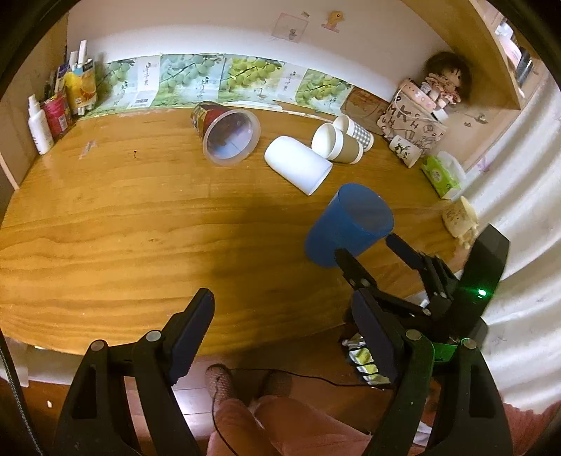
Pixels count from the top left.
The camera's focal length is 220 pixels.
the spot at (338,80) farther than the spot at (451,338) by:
0.374 m
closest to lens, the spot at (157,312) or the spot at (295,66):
the spot at (157,312)
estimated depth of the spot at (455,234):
0.427 m
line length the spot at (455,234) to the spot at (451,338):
0.485 m
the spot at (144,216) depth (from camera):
0.227 m
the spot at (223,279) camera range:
0.223 m
